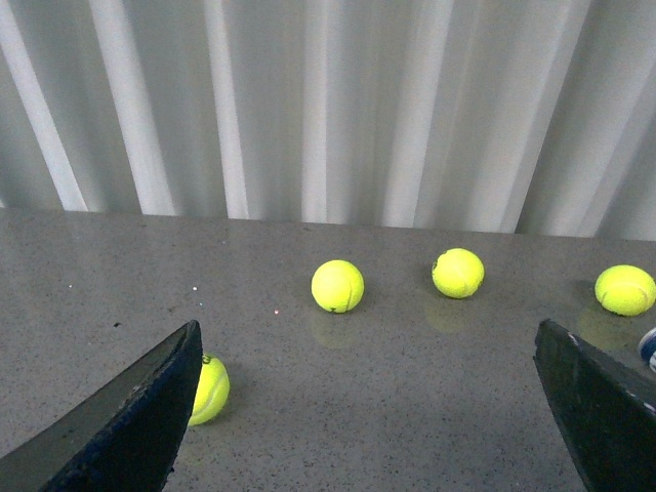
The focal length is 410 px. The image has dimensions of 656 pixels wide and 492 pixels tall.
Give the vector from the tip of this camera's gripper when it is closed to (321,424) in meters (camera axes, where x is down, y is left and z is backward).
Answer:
(0.146, 0.015, -0.292)

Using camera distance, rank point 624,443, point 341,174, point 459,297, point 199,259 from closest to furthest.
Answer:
1. point 624,443
2. point 459,297
3. point 199,259
4. point 341,174

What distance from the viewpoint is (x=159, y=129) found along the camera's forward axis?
0.664 metres

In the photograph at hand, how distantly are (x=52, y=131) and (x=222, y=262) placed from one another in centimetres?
35.7

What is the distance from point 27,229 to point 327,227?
50.8 centimetres

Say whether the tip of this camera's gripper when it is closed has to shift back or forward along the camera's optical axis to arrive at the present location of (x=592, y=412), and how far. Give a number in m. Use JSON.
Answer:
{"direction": "back", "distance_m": 0.021}

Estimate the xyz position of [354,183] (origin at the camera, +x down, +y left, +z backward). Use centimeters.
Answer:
(-11.8, -4.6, -71.2)

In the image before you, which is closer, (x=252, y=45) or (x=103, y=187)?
(x=252, y=45)

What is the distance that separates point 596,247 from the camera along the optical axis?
723mm

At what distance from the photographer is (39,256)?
0.613m

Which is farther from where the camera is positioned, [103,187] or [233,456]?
[103,187]

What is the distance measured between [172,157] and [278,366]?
0.433m

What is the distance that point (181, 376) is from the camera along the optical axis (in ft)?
0.286

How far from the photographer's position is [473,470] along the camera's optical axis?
1.187 feet

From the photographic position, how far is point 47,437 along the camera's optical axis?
63mm

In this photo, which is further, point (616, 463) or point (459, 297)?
point (459, 297)

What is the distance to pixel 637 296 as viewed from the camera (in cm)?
53.5

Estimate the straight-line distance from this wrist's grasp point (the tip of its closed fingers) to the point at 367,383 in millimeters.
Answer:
361

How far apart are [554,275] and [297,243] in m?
0.412

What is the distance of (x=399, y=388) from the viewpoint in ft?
1.428

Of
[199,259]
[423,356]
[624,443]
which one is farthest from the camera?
[199,259]

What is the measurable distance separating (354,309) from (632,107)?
1.705 ft

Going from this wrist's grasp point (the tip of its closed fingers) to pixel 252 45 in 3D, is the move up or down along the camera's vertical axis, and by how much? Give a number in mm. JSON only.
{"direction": "up", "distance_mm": 323}

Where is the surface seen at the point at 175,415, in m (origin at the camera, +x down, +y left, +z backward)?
(0.035, 0.032, -0.086)

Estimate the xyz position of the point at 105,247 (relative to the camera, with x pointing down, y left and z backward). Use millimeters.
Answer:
(-7, 351, -642)

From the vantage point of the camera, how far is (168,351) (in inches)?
3.34

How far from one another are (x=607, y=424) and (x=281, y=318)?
0.463 meters
